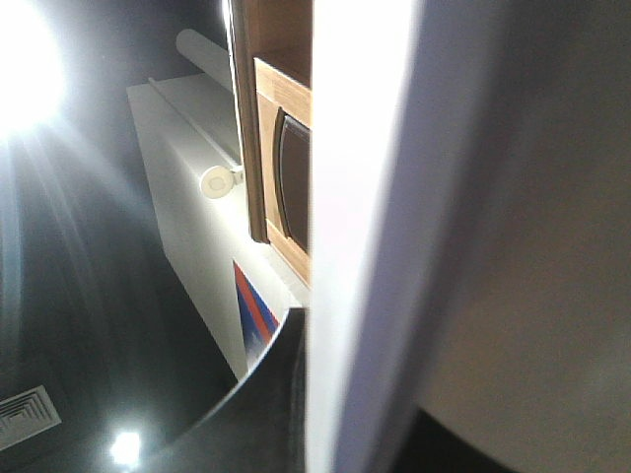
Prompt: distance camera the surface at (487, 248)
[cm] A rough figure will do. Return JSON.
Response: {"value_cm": 19}

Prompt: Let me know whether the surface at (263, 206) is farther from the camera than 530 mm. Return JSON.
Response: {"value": true}

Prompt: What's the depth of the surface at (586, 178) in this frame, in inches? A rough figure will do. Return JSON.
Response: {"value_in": 9}

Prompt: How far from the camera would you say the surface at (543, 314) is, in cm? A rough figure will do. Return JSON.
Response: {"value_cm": 25}

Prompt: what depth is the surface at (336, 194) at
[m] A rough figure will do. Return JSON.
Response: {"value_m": 0.06}

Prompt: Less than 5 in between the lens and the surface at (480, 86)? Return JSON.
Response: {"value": true}

